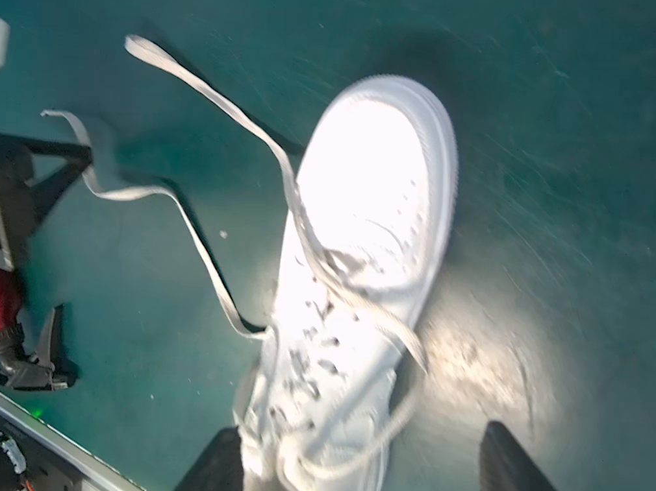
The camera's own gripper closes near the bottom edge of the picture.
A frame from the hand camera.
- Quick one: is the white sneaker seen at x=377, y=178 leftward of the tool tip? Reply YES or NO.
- NO.
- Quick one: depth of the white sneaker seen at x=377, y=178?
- Its depth is about 215 millimetres.
